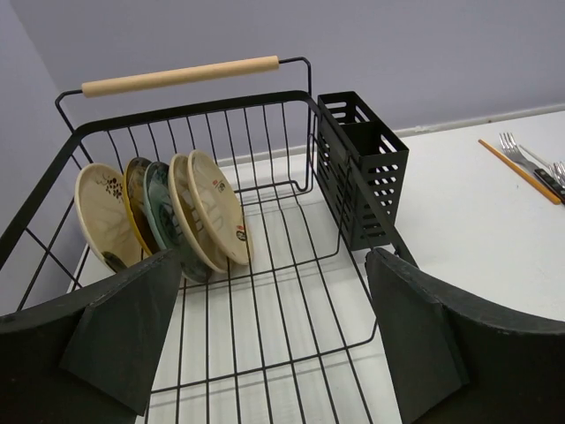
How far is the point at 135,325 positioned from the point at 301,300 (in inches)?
11.69

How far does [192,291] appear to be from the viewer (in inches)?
16.25

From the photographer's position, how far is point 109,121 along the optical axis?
1.459 ft

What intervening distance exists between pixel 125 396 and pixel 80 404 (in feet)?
0.077

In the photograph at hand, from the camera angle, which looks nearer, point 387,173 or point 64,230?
point 387,173

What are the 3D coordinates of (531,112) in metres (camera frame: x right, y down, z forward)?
(0.495, -0.209, 0.685)

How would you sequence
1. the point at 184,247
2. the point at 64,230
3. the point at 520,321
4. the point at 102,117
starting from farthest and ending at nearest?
the point at 102,117, the point at 64,230, the point at 184,247, the point at 520,321

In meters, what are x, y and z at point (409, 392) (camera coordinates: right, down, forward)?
(0.037, 0.053, 0.103)

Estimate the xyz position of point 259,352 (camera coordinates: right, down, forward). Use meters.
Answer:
(-0.026, 0.137, 0.349)

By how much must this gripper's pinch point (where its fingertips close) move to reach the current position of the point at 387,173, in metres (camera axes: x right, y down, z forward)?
(0.101, -0.056, 0.170)

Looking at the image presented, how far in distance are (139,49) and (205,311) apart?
0.414 meters

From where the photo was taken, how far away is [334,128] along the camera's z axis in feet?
1.202

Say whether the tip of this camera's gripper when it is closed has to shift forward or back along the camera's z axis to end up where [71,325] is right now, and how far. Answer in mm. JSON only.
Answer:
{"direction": "back", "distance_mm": 72}

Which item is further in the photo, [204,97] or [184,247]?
[204,97]

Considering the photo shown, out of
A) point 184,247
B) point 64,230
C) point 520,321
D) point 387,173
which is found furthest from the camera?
point 64,230

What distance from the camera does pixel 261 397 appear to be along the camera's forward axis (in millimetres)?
315

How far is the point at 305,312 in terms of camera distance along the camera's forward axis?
0.380 m

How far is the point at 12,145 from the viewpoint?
16.70 inches

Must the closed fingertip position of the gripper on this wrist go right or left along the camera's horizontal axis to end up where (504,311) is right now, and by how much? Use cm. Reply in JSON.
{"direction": "right", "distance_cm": 5.7}

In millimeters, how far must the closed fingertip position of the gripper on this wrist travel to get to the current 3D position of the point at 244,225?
331

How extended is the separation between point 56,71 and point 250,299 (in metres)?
0.467

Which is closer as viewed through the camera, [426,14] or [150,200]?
[150,200]

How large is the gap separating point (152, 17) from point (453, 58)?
508 mm

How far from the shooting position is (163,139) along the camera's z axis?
61.7cm

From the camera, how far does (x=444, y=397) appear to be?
0.260 ft

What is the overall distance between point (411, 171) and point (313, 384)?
14.84 inches

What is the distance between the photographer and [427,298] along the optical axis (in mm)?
89
